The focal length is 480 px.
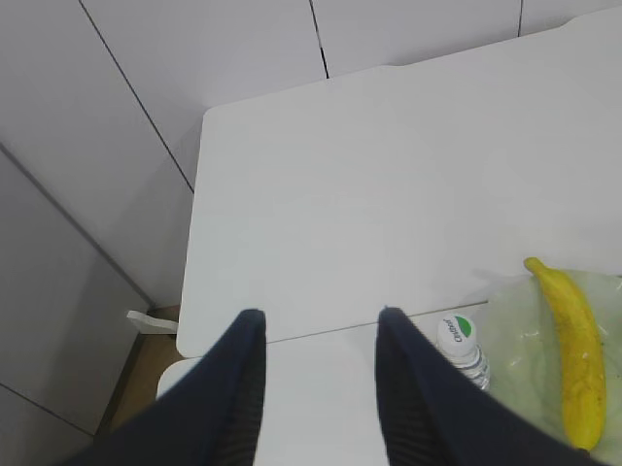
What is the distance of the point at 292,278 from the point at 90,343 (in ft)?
2.902

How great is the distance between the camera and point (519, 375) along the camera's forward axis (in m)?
0.535

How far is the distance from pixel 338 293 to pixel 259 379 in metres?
0.565

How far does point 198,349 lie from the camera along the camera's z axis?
661 millimetres

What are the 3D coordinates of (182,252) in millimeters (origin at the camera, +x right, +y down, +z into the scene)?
(-389, 105, 1433)

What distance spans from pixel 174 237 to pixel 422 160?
0.829m

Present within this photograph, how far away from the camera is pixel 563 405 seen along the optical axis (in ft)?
1.587

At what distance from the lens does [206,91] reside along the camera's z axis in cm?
104.2

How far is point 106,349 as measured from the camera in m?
1.386

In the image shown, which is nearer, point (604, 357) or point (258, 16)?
point (604, 357)

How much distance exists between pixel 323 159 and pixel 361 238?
0.207 meters

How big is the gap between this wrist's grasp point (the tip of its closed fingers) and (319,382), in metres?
0.498

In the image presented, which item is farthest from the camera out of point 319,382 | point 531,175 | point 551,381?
point 531,175

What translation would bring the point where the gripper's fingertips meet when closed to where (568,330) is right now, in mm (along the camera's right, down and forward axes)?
(276, 91, 403)

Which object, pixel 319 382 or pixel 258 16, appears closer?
pixel 319 382

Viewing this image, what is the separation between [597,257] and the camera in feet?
2.019

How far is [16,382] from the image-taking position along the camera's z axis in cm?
107.8

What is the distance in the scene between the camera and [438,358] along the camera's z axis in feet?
0.303

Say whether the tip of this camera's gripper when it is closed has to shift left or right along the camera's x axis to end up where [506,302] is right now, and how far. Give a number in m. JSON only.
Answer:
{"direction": "right", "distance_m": 0.224}

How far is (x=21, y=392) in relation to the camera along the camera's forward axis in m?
1.090

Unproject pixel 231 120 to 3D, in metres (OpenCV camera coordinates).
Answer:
(-0.173, -0.209, 1.028)

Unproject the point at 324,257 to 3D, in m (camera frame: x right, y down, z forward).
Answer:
(0.018, 0.060, 0.718)

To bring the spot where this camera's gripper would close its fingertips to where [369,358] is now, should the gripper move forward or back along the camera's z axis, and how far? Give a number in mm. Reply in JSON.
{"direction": "forward", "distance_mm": 473}

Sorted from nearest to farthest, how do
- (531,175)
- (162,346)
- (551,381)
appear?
(551,381) < (531,175) < (162,346)

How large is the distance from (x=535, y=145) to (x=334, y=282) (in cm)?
39.7

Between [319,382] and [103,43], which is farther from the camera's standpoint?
[103,43]

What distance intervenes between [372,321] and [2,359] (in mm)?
879
